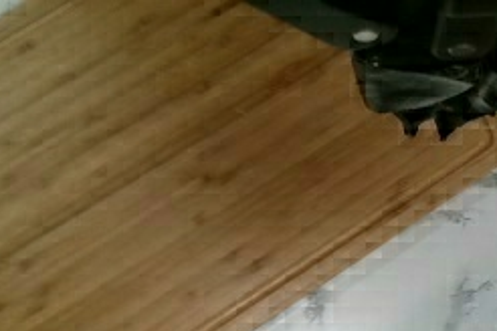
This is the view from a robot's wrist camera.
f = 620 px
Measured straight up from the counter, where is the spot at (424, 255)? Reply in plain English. Measured up from the counter, the spot at (424, 255) is at 0 mm.
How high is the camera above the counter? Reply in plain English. The camera is 453 mm above the counter.
